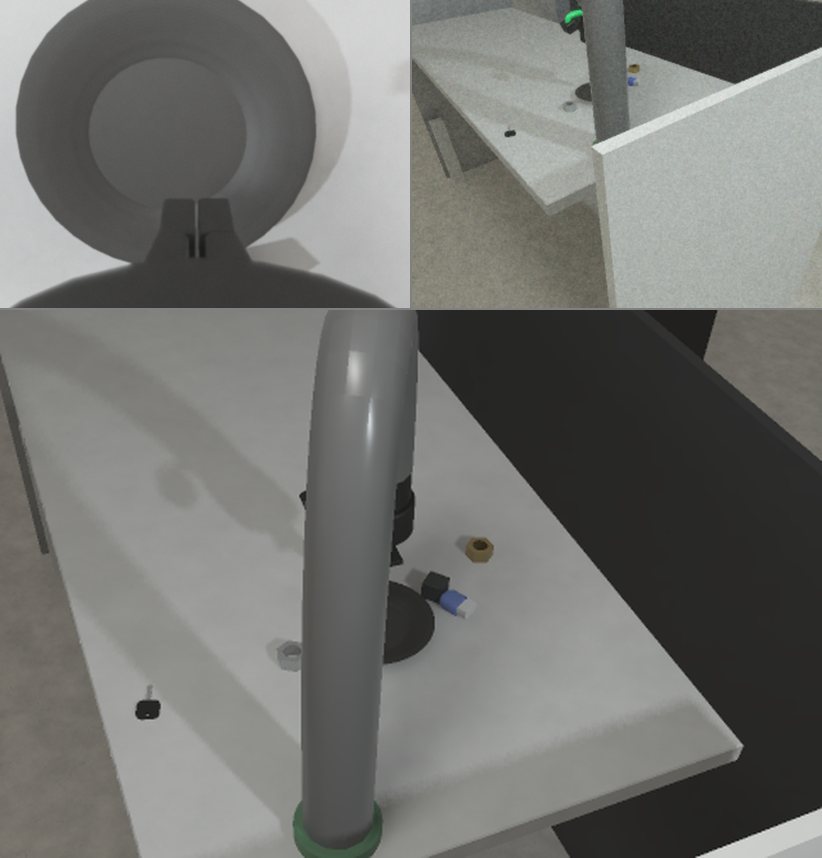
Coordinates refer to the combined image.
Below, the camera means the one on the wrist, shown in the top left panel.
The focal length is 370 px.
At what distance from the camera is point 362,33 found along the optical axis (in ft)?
0.594

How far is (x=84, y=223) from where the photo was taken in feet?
0.642

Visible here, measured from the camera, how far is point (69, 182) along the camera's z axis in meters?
0.189

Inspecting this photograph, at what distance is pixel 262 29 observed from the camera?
16.4 centimetres

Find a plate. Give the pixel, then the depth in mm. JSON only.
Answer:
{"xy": [163, 114], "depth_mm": 186}

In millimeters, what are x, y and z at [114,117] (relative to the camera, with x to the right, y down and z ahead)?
(-46, -19, 186)

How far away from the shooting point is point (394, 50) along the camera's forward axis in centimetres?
18.4

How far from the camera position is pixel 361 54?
0.605 ft

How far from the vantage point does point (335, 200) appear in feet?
0.698

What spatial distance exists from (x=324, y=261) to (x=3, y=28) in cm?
21.7

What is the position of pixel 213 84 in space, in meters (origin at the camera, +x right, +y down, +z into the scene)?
(0.004, -0.034, 0.182)

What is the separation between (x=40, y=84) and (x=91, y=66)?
2.5 centimetres

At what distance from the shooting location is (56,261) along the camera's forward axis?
219 millimetres
